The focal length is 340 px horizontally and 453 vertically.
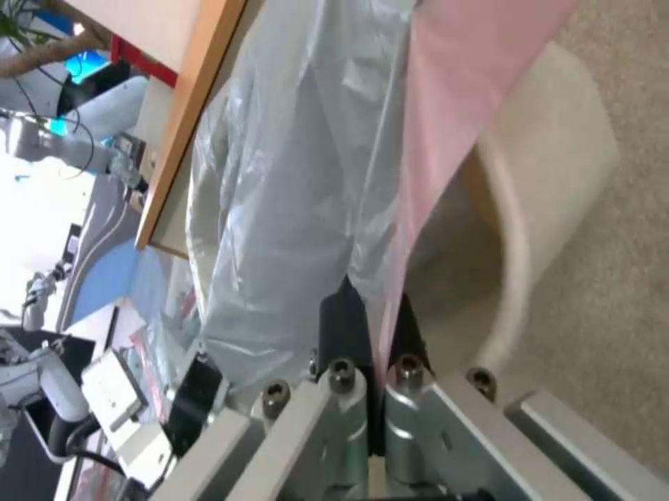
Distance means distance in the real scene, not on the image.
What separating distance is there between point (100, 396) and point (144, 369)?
0.606 m

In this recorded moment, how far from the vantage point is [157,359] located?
77.0 cm

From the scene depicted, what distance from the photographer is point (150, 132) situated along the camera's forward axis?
97.9 cm

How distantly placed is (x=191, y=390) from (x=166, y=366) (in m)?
0.601

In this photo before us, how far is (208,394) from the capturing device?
9.58 inches

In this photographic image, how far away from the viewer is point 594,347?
1.251ft

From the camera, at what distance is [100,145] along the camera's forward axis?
58.98 inches

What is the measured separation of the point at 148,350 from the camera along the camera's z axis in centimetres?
78.6

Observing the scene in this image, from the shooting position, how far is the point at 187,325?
87.6 cm

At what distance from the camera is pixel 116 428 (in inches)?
9.13

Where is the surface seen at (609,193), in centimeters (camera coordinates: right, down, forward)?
(32.8, -5.6, 40.3)

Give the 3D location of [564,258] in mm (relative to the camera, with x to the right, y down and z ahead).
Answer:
(288, 4, 425)
